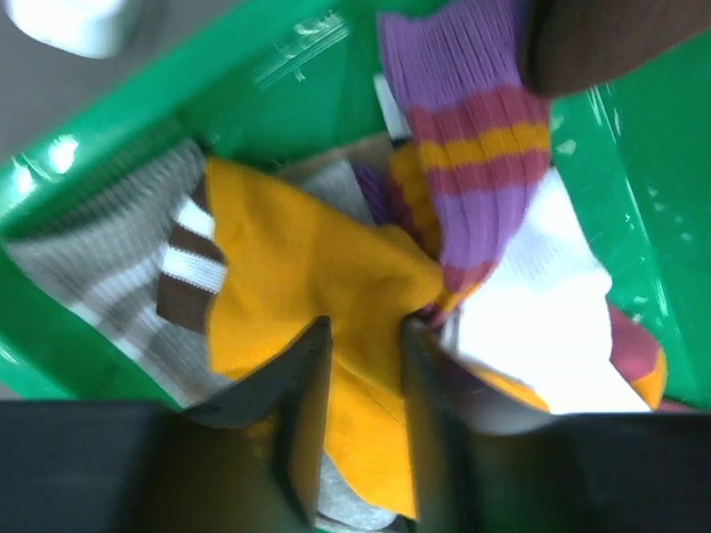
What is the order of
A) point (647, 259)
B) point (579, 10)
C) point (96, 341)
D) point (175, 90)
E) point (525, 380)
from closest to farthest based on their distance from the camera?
point (175, 90) < point (579, 10) < point (96, 341) < point (525, 380) < point (647, 259)

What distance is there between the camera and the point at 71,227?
143mm

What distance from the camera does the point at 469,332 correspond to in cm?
16.6

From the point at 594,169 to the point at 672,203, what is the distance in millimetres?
37

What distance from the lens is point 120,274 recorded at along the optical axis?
16.0 centimetres

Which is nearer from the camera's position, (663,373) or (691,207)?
(691,207)

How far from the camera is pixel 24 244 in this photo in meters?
0.133

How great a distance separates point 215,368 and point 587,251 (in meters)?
0.156

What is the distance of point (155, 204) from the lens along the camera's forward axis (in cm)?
15.7

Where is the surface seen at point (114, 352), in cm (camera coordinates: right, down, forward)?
(-8.4, 3.0, 15.6)

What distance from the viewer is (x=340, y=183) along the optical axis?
0.535ft

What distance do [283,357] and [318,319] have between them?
0.117ft

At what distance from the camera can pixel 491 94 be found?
5.81 inches

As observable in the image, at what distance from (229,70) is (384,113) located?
0.074 metres

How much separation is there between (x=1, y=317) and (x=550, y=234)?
7.55 inches

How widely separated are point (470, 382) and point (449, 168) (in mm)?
76

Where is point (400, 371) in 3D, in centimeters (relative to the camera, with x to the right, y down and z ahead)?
(1.4, 3.3, 14.1)

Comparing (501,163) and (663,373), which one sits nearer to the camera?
(501,163)

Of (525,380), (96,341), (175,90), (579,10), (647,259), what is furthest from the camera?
(647,259)

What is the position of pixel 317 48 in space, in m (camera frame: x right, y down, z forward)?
(-0.014, -0.081, 0.165)

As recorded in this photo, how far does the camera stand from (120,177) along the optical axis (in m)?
0.151

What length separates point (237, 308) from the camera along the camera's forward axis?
0.496 feet

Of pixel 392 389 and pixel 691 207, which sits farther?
pixel 691 207
